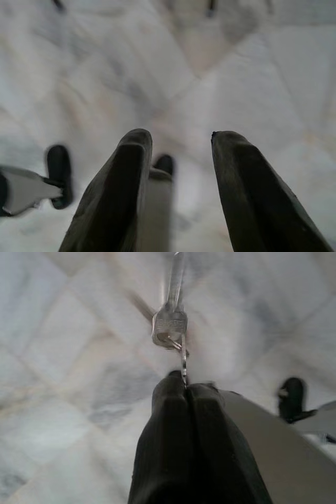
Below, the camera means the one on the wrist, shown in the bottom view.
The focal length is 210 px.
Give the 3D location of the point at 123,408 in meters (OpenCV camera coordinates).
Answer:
(-0.141, 0.098, 0.649)

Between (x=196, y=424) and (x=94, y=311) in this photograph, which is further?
(x=94, y=311)

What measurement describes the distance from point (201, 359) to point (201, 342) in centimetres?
4.9

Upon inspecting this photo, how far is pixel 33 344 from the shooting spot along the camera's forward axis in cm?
63.6

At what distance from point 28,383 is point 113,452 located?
331 millimetres

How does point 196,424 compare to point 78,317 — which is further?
point 78,317

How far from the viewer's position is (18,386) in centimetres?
65.2

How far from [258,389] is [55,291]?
2.153ft

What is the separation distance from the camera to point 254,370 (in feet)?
2.092

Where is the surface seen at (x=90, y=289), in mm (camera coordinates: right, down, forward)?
(-228, -249, 614)

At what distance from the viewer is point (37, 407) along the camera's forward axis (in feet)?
2.155

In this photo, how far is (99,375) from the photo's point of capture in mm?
638

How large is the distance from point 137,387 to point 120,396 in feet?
0.198

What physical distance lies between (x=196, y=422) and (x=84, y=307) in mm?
647

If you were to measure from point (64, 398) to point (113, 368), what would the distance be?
0.586ft

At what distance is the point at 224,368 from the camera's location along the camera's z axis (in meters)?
0.637

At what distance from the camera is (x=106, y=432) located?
659 millimetres

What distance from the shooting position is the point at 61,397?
65.0 centimetres

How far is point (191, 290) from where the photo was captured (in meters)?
0.614

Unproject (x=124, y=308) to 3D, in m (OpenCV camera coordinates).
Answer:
(-0.131, -0.196, 0.618)

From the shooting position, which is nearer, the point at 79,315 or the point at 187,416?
the point at 187,416
